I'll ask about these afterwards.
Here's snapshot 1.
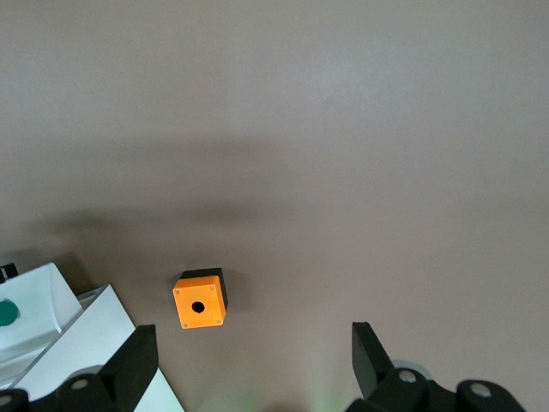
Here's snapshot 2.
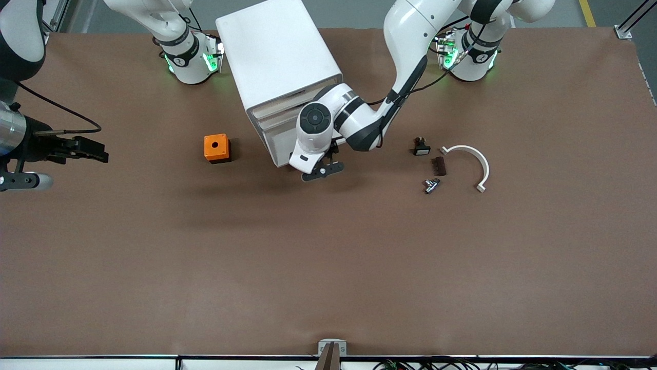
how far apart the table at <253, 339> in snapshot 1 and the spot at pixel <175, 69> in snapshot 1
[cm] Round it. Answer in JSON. {"estimate_cm": 49}
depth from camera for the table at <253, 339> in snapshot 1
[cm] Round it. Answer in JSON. {"estimate_cm": 64}
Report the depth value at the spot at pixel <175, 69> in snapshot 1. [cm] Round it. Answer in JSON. {"estimate_cm": 50}
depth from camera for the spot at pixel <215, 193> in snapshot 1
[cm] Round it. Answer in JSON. {"estimate_cm": 56}
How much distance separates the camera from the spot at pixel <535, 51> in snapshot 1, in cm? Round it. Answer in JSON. {"estimate_cm": 49}
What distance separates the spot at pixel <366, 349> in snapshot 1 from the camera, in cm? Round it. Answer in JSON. {"estimate_cm": 12}
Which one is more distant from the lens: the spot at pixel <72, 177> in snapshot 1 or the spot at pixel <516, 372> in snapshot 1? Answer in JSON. {"estimate": "spot at pixel <516, 372> in snapshot 1"}
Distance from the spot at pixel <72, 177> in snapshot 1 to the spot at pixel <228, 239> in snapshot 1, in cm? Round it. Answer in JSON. {"estimate_cm": 28}
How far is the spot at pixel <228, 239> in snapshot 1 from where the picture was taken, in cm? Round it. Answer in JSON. {"estimate_cm": 58}
